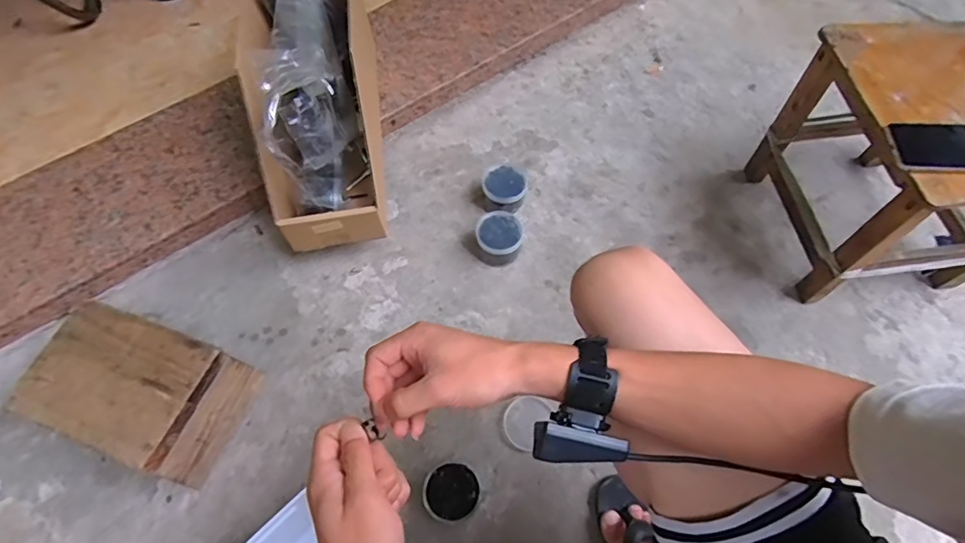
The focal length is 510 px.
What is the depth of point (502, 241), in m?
0.902
